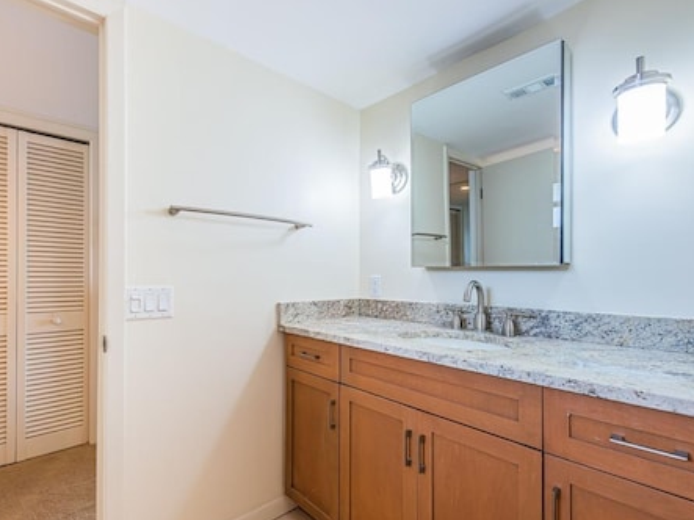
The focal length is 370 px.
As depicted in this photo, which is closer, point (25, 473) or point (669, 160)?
point (669, 160)

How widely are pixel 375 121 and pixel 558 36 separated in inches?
36.7

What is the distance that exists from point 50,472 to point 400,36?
2.99m

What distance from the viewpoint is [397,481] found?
1.31m

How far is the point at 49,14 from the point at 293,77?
1038 millimetres

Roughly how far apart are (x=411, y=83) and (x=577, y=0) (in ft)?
2.43

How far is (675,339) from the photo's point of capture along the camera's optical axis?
1286 mm

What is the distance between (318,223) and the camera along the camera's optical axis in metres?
2.03

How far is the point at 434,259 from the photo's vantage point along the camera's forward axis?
6.24 feet

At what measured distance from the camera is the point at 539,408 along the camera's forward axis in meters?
1.00

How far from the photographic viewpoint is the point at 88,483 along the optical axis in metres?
1.90

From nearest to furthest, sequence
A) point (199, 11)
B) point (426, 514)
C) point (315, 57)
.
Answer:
point (426, 514) < point (199, 11) < point (315, 57)

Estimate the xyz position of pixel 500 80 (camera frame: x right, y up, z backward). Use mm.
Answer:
(639, 760, -1689)

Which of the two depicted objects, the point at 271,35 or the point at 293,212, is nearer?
the point at 271,35

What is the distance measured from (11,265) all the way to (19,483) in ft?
4.16

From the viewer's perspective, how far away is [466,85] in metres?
1.80

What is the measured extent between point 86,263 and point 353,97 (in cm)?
208

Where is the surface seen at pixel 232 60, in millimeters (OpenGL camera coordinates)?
(-540, 918, -1703)

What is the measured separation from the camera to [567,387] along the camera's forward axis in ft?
3.08

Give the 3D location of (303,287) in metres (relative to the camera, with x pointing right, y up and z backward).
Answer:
(-0.25, -0.15, -1.94)

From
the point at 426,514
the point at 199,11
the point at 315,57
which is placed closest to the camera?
the point at 426,514

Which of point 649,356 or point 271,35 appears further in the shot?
point 271,35

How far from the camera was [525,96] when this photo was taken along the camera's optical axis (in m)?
1.62
